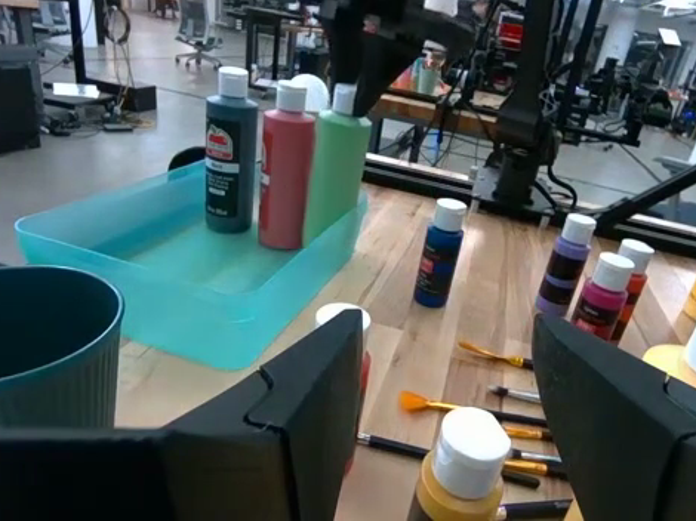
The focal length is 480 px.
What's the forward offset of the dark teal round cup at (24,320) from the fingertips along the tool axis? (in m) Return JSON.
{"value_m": 0.098}
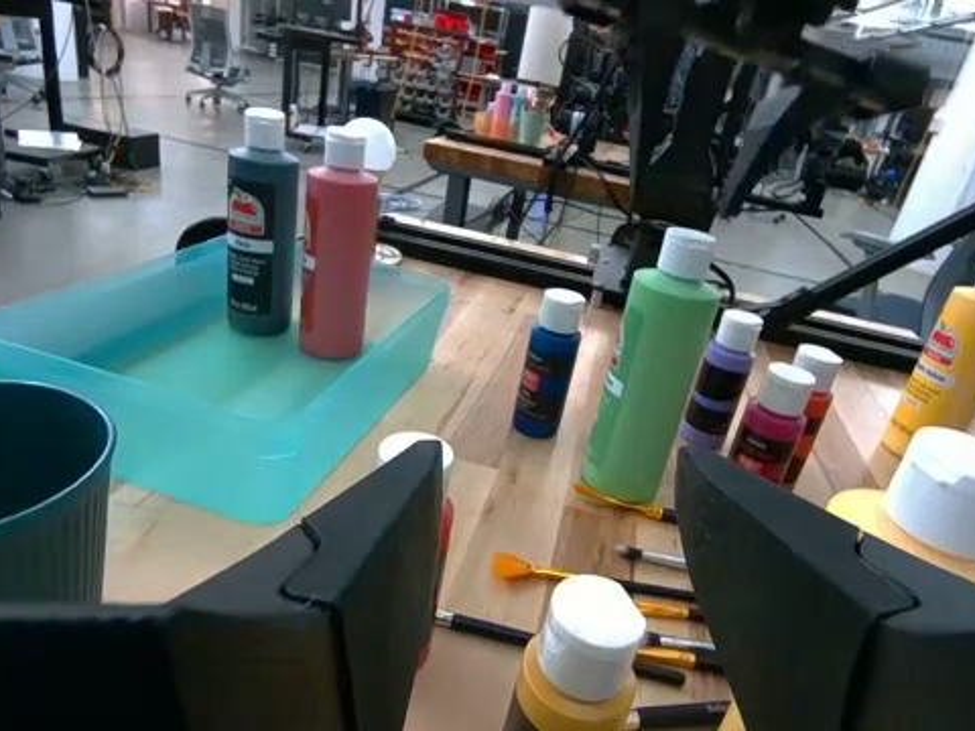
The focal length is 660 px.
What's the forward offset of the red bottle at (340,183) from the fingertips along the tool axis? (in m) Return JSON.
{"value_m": 0.370}
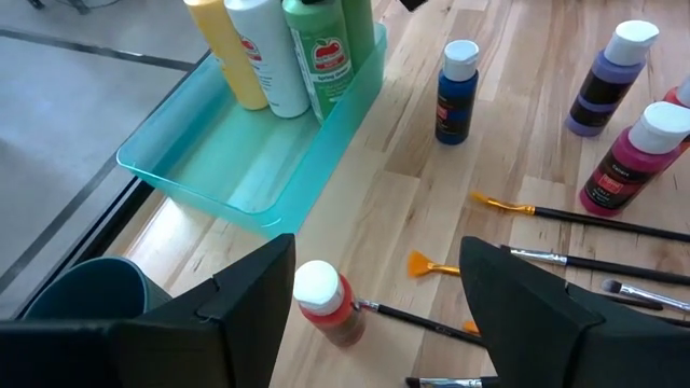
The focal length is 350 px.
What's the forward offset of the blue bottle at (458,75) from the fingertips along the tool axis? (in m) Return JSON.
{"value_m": 0.206}
